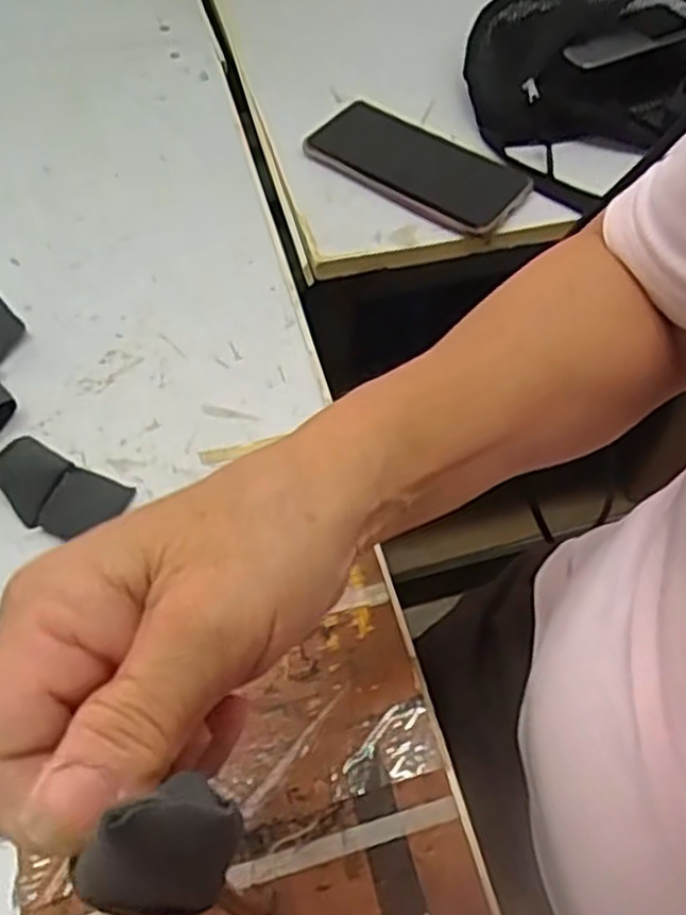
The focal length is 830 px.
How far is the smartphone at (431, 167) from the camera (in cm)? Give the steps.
Edges: (319, 127), (511, 212)
Real span across the view ≈ 15.2 cm
Apparent span = √((511 - 319)² + (212 - 127)²) = 210 px
Depth = focal length · real span / apparent span = 830 · 15.2 / 210 = 60.1 cm
